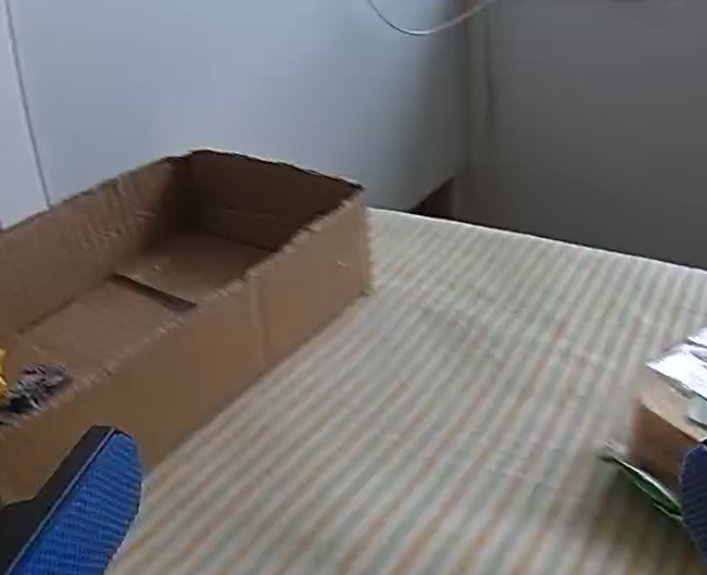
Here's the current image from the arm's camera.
- If you measured from the camera, would the spot at pixel [482, 547] or the spot at pixel [437, 108] be closer?
- The spot at pixel [482, 547].
- Estimate the camera's range to the spot at pixel [108, 397].
- 24.5 cm.
- Give the depth of the spot at pixel [656, 104] relative to the camera.
- 71.3 cm.
- The spot at pixel [59, 269] — depth?
- 39.1 cm.
